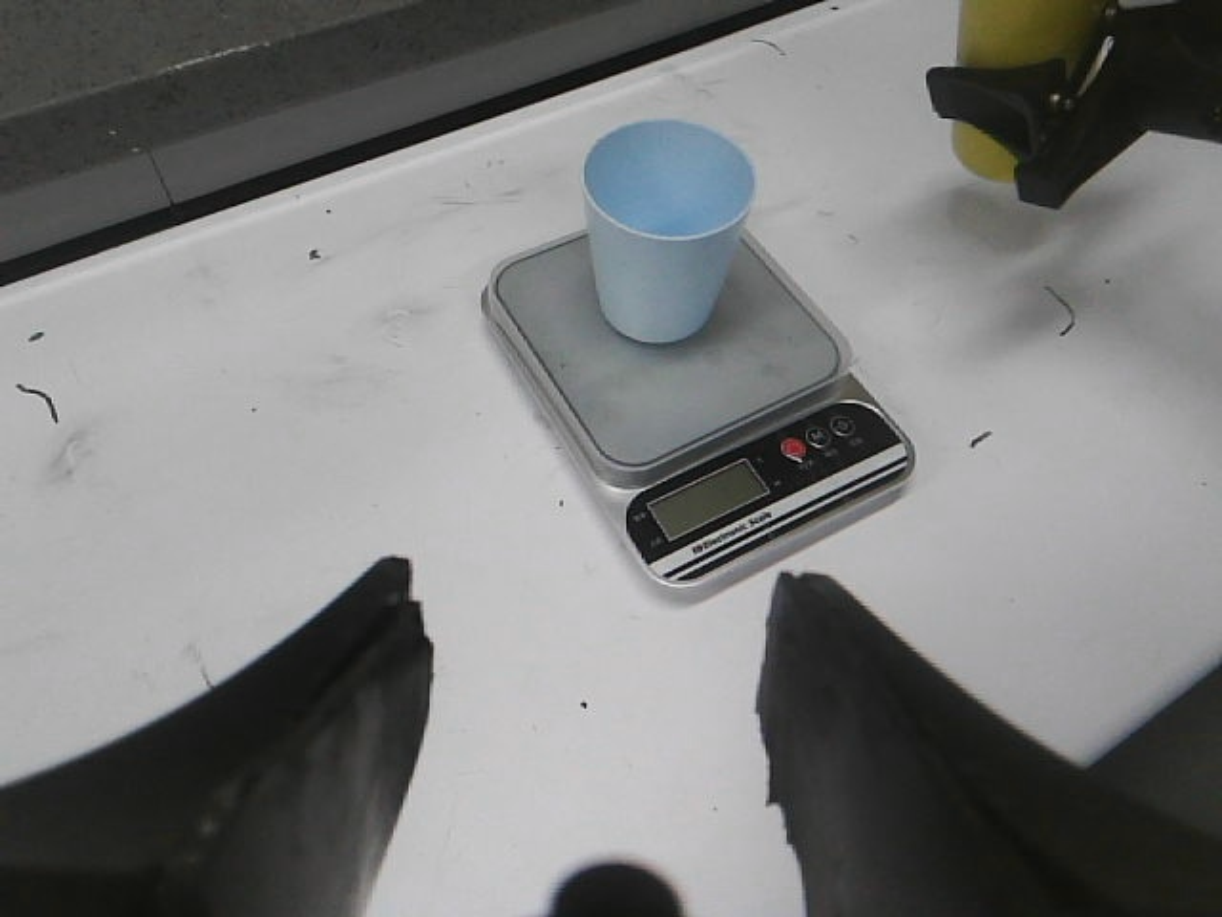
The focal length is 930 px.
Prompt: What's the cup near x=669, y=182's width?
Response: ~6.4 cm

Prompt: Can you estimate how long the cup near x=669, y=182 is?
Response: ~9.9 cm

Prompt: Estimate how far from the lens the cup near x=669, y=182 is.
Response: ~43.5 cm

Prompt: Along the viewing direction, how far away is the scale?
Response: ~43.8 cm

